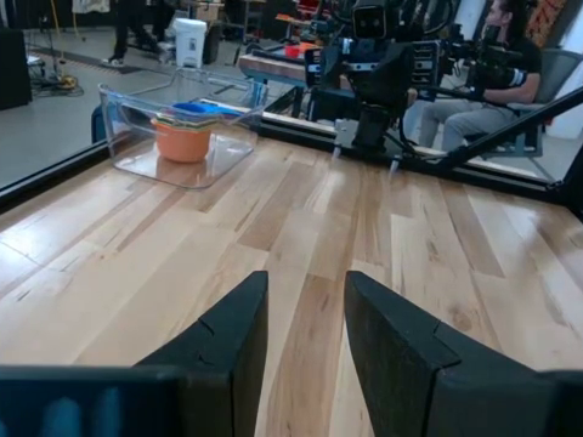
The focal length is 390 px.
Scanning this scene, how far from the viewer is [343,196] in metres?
0.588

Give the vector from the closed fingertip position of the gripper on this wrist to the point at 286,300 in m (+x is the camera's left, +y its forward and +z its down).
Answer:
(0.011, 0.251, 0.055)

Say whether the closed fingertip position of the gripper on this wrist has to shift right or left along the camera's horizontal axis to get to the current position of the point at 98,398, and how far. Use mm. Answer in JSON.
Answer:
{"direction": "left", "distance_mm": 23}

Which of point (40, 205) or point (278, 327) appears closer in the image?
point (278, 327)

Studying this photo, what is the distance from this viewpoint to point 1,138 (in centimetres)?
249.4

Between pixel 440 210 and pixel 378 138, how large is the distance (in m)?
0.192

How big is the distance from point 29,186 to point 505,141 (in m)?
0.722

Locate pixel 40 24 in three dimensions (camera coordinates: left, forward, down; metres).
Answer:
(2.832, 4.301, -2.187)

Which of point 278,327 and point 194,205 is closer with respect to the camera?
point 278,327

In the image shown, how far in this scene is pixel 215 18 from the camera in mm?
4686

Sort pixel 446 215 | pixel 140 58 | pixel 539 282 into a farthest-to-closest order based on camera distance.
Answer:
pixel 140 58 > pixel 446 215 > pixel 539 282

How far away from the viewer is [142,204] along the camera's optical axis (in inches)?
18.24

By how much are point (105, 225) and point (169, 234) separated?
0.069 meters

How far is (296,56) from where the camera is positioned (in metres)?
1.881

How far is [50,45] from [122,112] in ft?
16.425

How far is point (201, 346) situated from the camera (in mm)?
63

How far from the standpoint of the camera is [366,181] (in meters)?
0.653

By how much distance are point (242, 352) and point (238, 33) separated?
5.428m

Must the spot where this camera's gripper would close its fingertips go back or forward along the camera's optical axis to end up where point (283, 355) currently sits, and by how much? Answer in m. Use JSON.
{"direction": "forward", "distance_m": 0.194}

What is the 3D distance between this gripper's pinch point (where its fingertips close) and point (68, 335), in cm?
25.1

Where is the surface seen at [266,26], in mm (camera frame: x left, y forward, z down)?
(288, 4479, -2195)

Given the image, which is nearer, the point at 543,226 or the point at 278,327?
the point at 278,327

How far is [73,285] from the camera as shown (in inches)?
12.84

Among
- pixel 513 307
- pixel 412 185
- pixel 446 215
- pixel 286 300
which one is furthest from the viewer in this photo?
pixel 412 185

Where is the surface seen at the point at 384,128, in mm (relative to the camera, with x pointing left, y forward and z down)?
(-166, 713, -162)

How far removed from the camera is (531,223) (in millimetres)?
620

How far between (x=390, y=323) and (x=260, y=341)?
0.092 ft
